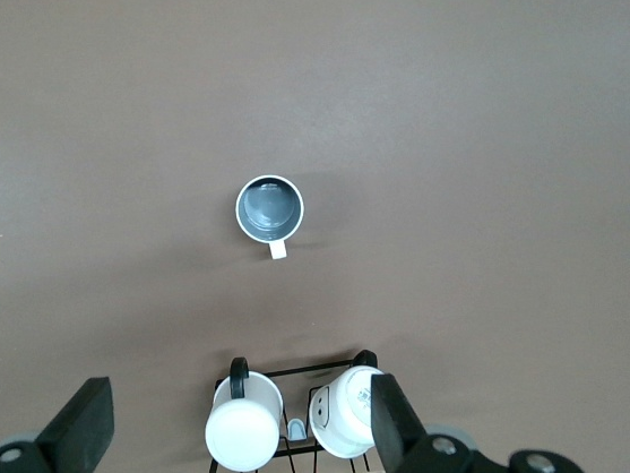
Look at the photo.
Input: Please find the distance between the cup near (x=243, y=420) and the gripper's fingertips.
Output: ~377mm
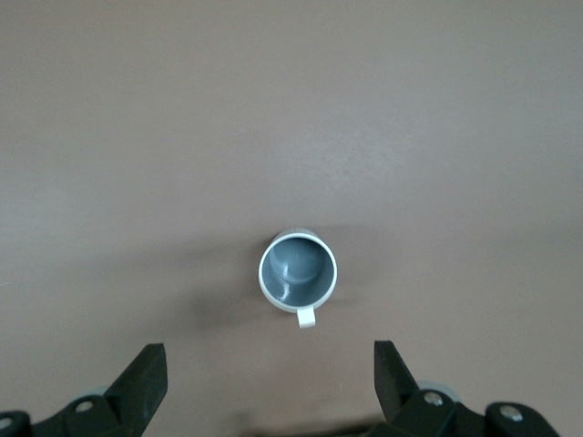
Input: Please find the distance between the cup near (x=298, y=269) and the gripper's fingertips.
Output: ~291mm
